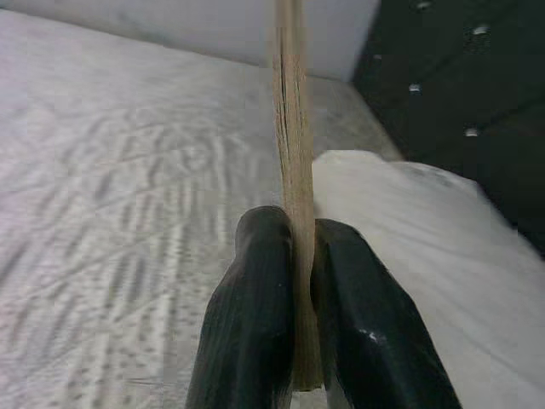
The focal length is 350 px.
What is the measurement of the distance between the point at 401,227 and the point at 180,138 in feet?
1.689

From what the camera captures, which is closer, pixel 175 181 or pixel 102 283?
pixel 102 283

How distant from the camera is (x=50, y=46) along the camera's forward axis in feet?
3.170

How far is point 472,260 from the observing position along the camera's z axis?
446 mm

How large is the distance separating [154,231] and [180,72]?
26.40 inches

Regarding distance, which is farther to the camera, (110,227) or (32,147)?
(32,147)

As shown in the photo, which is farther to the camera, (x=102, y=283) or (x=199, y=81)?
(x=199, y=81)

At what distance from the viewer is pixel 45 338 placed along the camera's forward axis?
0.394 metres

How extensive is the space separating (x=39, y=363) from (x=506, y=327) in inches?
20.02

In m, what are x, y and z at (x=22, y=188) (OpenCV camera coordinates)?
(-0.407, -0.023, 0.554)

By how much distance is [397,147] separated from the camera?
100.4 centimetres

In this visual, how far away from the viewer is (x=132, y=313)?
44.2 cm

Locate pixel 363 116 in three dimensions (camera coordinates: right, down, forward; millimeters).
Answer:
(287, -284, 1128)

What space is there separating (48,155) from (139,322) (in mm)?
390

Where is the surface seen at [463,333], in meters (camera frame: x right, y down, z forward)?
(0.203, 0.140, 0.371)

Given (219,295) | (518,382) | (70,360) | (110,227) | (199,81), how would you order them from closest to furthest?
(219,295), (518,382), (70,360), (110,227), (199,81)

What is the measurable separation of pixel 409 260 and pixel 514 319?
4.98 inches

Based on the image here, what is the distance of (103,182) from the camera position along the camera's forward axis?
60.8 cm

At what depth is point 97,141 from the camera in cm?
69.5

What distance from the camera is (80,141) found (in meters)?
0.682

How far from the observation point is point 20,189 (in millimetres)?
551

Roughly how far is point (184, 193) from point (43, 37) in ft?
2.547

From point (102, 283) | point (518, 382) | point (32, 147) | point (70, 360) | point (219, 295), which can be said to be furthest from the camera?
point (32, 147)
